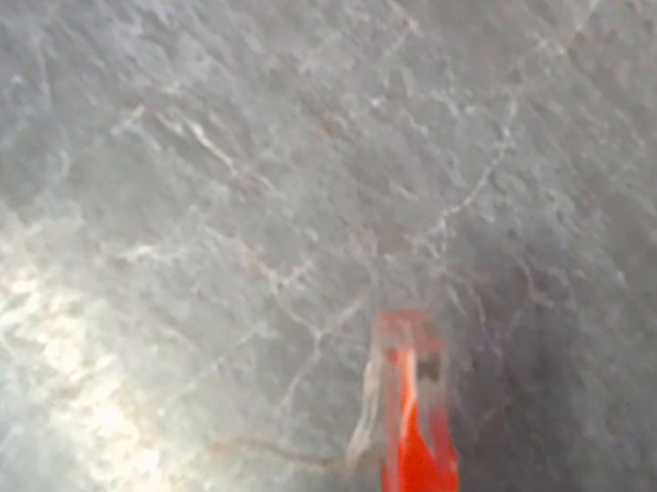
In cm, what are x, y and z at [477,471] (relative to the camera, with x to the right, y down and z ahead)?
(2.4, 3.3, 9.7)

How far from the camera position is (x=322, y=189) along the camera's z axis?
0.096 m

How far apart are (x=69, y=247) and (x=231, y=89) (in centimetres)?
3.5

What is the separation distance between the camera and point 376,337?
96 mm

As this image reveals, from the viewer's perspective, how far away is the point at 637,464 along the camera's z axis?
9.3cm

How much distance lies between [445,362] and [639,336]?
30 millimetres

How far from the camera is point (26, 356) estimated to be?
0.350 ft

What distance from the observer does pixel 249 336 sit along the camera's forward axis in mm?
101

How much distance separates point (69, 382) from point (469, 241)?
0.067 m

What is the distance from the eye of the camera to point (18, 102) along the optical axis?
0.336 feet

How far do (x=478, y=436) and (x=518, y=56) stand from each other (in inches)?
2.18

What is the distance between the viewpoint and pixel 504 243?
0.303ft

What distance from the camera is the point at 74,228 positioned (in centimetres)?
10.3

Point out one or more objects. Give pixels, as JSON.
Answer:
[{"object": "red plug", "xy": [413, 444]}]

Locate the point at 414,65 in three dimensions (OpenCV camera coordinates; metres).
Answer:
(0.014, -0.026, 0.092)
